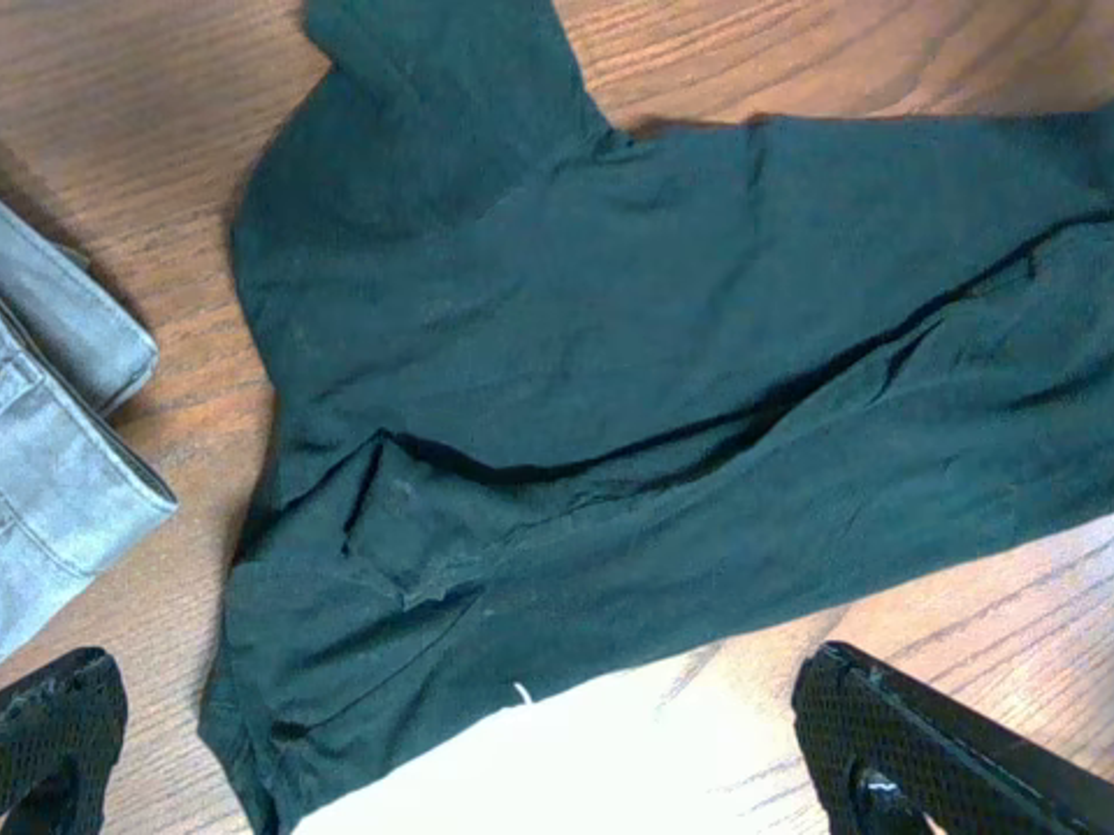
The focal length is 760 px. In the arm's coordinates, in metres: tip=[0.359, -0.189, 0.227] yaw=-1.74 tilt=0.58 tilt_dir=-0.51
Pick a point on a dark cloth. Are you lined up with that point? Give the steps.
Dark cloth: pixel (713, 372)
Where the gripper would land: (344, 546)
Gap right in the picture ≈ 0.175 m
Gap up in the picture ≈ 0.081 m
Picture right, in the arm's axes = (cos(yaw), sin(yaw)) = (cos(-1.74), sin(-1.74)) = (-0.168, -0.986)
Picture up, in the arm's axes = (-sin(yaw), cos(yaw)) = (0.986, -0.168)
Move = gap right · picture right + gap up · picture up = 0.175 · (-0.168, -0.986) + 0.081 · (0.986, -0.168) = (0.050, -0.186) m
Target = tip + move = (0.359, -0.189) + (0.050, -0.186) = (0.409, -0.375) m
Length of the move = √(0.050² + (-0.186)²) = 0.193 m
Lined up (within 0.02 m)? 0.193 ≥ 0.02, so no
